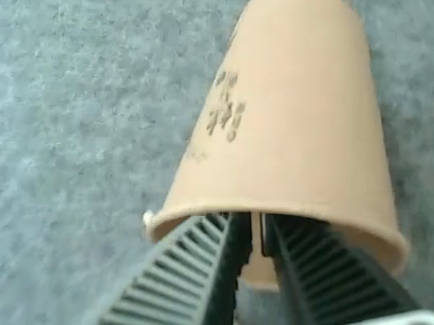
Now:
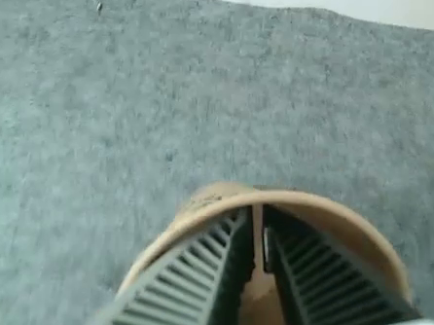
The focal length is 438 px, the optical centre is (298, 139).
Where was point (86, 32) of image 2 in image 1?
out of view
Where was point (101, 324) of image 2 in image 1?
on the gripper
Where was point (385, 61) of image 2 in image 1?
out of view
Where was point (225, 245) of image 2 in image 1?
on the gripper
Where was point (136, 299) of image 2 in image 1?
on the gripper
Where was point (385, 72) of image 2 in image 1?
out of view
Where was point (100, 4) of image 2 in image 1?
out of view
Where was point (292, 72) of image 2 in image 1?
out of view
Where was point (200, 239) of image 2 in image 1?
on the gripper
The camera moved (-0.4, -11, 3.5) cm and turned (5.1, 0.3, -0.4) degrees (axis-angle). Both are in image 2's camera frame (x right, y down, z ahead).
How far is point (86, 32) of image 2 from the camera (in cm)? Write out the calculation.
Match in image 1: out of view, so can't triangulate
Depth ~ 27.8 cm
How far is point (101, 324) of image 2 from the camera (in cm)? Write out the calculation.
Match in image 1: it moves with the camera, so can't triangulate
Depth ~ 8.1 cm
